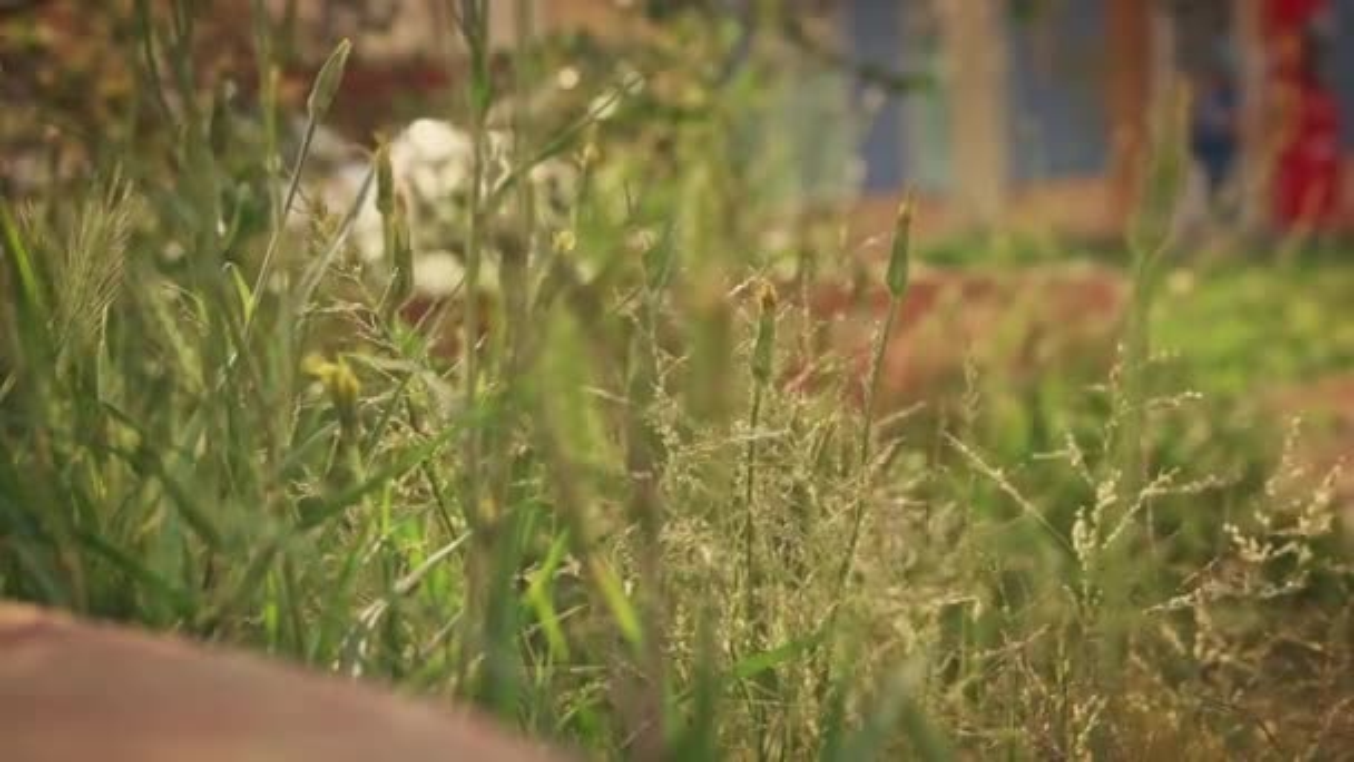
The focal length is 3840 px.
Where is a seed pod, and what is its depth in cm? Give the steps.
Pixel: (399, 255)
Opposite edges: (399, 197), (401, 304)
Apparent span = √((401 − 399)² + (304 − 197)²) = 107 px
Real span ≈ 3.5 cm
Depth = focal length × real span ÷ apparent span = 3840 × 3.5 ÷ 107 = 125.6 cm
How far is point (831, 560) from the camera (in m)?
1.288
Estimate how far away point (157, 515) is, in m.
1.259
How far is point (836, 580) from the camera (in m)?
1.287
